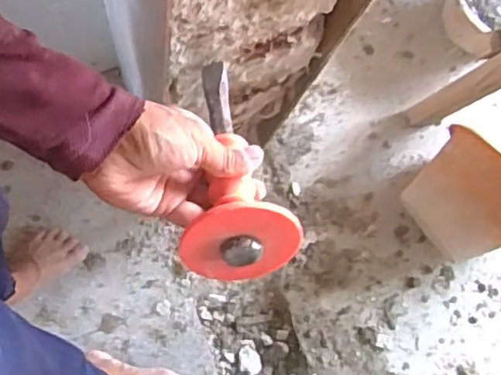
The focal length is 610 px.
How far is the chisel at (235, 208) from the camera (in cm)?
45.5
